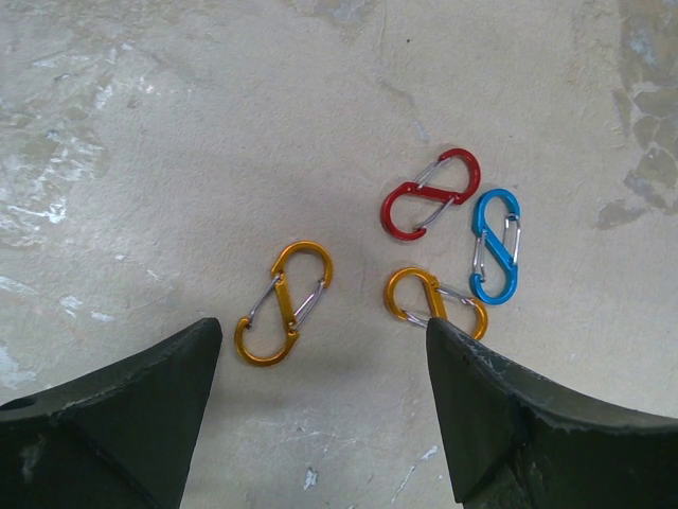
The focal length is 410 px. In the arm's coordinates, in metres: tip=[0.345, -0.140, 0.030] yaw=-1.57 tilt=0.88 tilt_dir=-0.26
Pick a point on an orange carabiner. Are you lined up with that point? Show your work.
Orange carabiner: pixel (292, 318)
Going straight down, the gripper lands at: (311, 321)
Gap right in the picture ≈ -0.008 m
Gap up in the picture ≈ 0.001 m
Picture right, in the arm's axes = (cos(yaw), sin(yaw)) = (cos(-1.57), sin(-1.57)) = (0.001, -1.000)
Picture up, in the arm's axes = (-sin(yaw), cos(yaw)) = (1.000, 0.001)
Move = gap right × picture right + gap up × picture up = -0.008 × (0.001, -1.000) + 0.001 × (1.000, 0.001) = (0.001, 0.008) m
New position = tip + move = (0.345, -0.140) + (0.001, 0.008) = (0.346, -0.132) m
Length of the move = √(0.001² + 0.008²) = 0.008 m
Lined up (within 0.02 m)? 0.008 < 0.02, so yes
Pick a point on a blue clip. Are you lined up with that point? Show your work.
Blue clip: pixel (485, 238)
Going straight down, the gripper lands at: (311, 321)
Gap right in the picture ≈ 0.076 m
Gap up in the picture ≈ 0.034 m
Picture right, in the arm's axes = (cos(yaw), sin(yaw)) = (cos(-1.57), sin(-1.57)) = (0.001, -1.000)
Picture up, in the arm's axes = (-sin(yaw), cos(yaw)) = (1.000, 0.001)
Move = gap right × picture right + gap up × picture up = 0.076 × (0.001, -1.000) + 0.034 × (1.000, 0.001) = (0.034, -0.076) m
New position = tip + move = (0.345, -0.140) + (0.034, -0.076) = (0.379, -0.216) m
Length of the move = √(0.034² + (-0.076)²) = 0.083 m
Lined up (within 0.02 m)? 0.083 ≥ 0.02, so no
